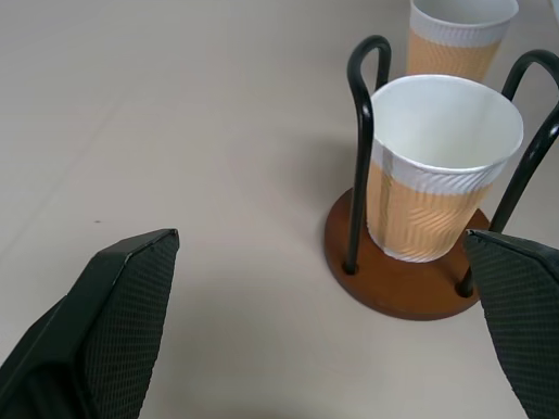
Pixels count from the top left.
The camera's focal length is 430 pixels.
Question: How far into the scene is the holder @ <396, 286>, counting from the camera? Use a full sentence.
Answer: The holder @ <396, 286> has a depth from the camera of 24.4 centimetres.

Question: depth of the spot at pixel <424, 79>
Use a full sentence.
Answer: Along the camera's viewing axis, the spot at pixel <424, 79> is 22.7 centimetres out.

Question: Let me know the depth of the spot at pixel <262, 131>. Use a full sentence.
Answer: From the viewpoint of this photo, the spot at pixel <262, 131> is 34.8 centimetres away.

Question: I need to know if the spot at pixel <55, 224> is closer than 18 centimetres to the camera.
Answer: no

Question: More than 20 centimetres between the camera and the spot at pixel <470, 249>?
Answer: no

